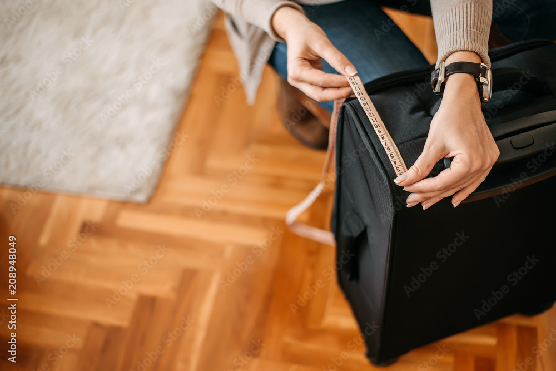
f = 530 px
Which of these is closer to the viewer: the wristwatch or the brown shoe at pixel (303, 117)? The wristwatch
So how far away from us is the watch strap buckle in this picture? In centimeters, please. 57.8 cm
Say the depth of pixel (239, 291). In centimeters, please. 90.7 cm
How far from the camera would you say pixel (521, 261) is? In centimeters, please. 66.8 cm
Depth to pixel (192, 16), please. In centimeters, please. 126.6 cm
Camera-to-pixel (264, 139) range? In centimeters, please. 108.4 cm
